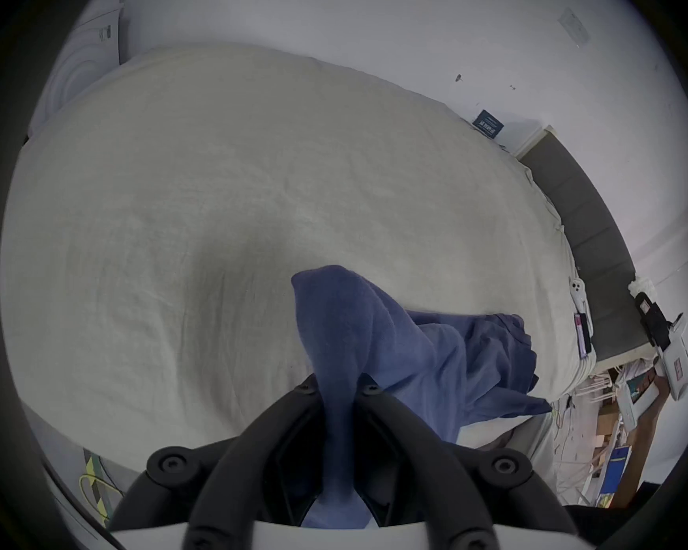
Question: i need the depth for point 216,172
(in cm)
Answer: 23.9cm.

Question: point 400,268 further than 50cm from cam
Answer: No.

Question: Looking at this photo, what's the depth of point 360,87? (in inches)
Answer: 20.6in.

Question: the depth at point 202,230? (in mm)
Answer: 208mm.

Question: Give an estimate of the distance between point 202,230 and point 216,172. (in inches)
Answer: 3.6in.

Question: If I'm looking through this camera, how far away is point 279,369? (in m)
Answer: 0.188m.

